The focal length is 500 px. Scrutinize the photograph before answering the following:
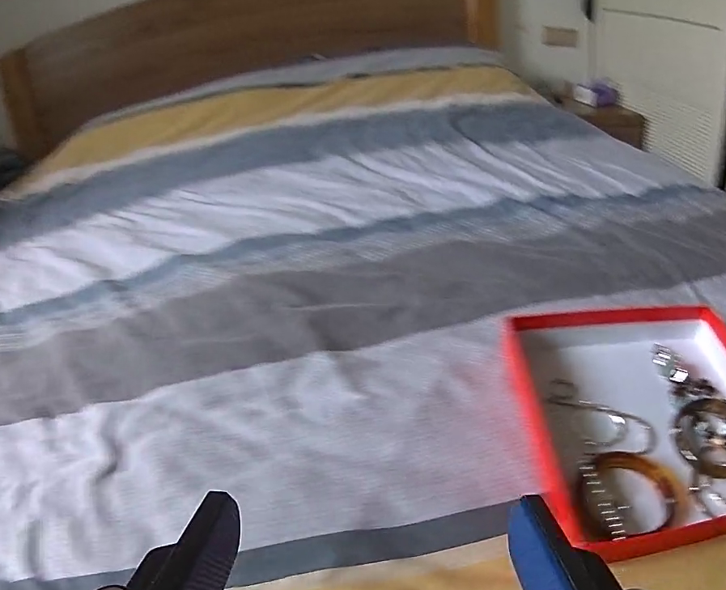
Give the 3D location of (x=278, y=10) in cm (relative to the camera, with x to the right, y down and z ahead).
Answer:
(-29.4, -100.3, 152.8)

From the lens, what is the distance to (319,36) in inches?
62.96

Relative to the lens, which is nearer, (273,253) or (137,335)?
(137,335)

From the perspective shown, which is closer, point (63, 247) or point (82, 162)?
point (63, 247)

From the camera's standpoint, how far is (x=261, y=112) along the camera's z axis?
4.244 feet

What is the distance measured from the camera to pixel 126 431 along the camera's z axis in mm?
377

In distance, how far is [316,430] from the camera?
36.3 cm

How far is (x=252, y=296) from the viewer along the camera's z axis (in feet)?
1.713

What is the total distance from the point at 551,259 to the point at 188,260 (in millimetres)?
446

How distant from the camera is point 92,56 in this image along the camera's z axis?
1.451 meters

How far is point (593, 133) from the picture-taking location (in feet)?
3.405

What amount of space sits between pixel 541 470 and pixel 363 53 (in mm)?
1583

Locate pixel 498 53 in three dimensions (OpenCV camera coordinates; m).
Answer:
(0.458, -0.863, 1.564)

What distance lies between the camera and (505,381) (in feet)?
1.270

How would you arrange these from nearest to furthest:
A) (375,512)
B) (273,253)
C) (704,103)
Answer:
1. (375,512)
2. (273,253)
3. (704,103)

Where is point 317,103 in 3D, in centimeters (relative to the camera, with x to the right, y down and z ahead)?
(-12.6, -53.7, 131.8)

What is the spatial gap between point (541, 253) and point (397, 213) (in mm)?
214

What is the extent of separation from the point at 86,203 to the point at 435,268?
2.727ft

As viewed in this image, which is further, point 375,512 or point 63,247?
point 63,247

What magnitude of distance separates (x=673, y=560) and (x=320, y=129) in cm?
110.0

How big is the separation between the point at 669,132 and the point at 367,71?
111.0 cm

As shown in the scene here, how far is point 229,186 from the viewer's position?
2.829 ft

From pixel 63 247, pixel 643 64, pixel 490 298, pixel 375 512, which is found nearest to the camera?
pixel 375 512
